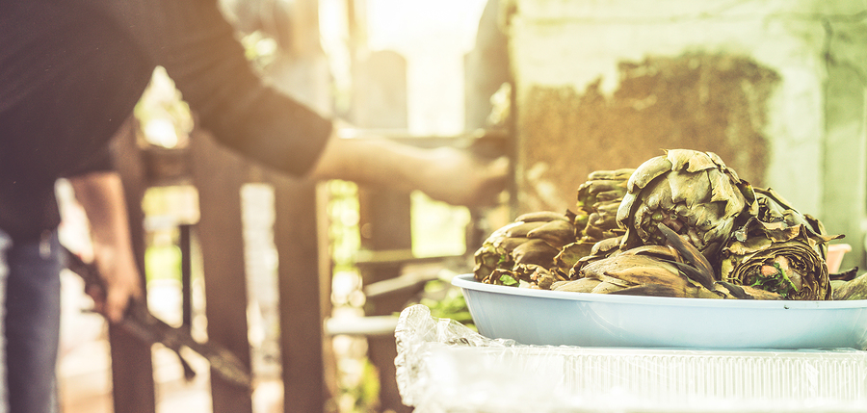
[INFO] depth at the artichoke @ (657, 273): 45.2cm.
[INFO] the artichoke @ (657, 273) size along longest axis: 18.0cm.
